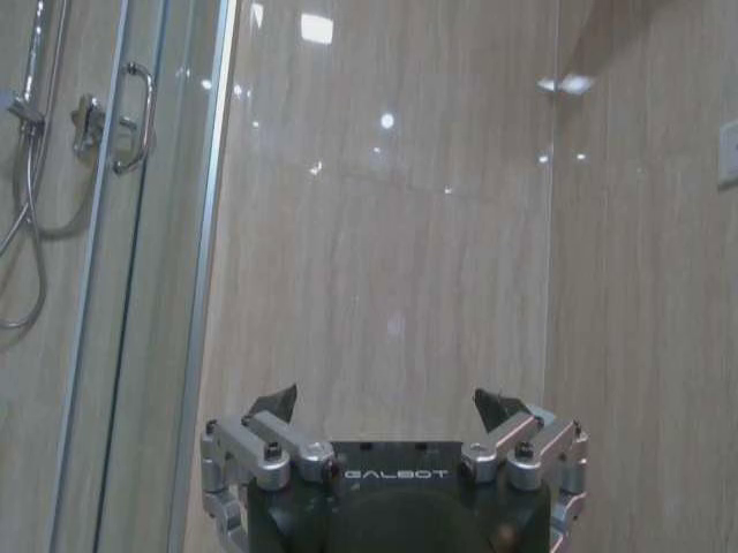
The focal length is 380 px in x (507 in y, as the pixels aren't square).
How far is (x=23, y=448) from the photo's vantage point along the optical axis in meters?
0.890

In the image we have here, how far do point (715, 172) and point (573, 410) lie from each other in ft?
1.786

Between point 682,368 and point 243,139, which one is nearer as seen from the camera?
point 682,368

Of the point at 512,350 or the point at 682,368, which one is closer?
the point at 682,368

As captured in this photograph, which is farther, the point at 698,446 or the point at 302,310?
the point at 302,310

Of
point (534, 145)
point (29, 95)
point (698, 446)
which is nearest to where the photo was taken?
point (698, 446)

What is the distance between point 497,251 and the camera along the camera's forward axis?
3.854 ft

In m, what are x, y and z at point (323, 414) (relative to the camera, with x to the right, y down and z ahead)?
(-0.140, 0.276, 1.049)

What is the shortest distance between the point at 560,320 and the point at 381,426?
614mm

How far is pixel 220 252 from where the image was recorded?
1030mm

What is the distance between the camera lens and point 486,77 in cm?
119.1

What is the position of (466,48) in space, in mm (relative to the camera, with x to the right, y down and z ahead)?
(300, -566, 1193)

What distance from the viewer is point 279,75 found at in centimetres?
108.3

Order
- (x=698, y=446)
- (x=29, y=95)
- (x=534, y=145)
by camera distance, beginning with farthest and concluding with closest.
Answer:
(x=534, y=145), (x=29, y=95), (x=698, y=446)

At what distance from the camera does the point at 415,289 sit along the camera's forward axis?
3.694 feet

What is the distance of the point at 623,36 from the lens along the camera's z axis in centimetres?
99.5

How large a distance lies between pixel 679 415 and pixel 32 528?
57.62 inches

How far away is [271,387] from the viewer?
103.7 centimetres

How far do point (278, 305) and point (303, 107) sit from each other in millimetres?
437

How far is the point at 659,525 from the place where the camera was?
785 millimetres

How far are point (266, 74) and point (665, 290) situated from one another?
1098 mm

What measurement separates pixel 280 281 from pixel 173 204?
31.2 cm

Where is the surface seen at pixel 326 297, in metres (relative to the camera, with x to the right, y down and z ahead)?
(-0.134, 0.032, 1.087)
